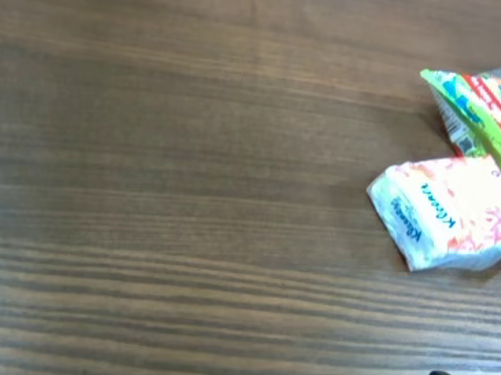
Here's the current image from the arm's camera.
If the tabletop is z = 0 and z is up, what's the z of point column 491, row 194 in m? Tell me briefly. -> Its height is 0.032 m.
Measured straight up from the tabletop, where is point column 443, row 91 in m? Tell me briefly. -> It's 0.030 m up.
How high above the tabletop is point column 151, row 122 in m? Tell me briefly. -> It's 0.000 m up.
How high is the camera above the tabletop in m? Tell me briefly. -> It's 0.201 m up.
